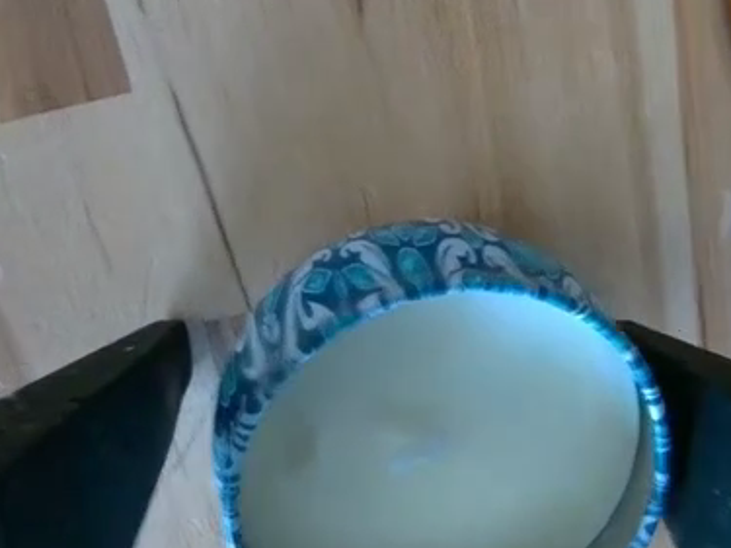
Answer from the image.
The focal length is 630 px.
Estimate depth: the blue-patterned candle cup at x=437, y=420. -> 87 millimetres
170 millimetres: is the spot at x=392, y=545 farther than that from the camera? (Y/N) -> N
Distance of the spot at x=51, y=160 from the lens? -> 95 millimetres
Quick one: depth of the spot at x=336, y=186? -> 102 millimetres
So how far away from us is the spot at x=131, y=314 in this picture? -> 103 millimetres
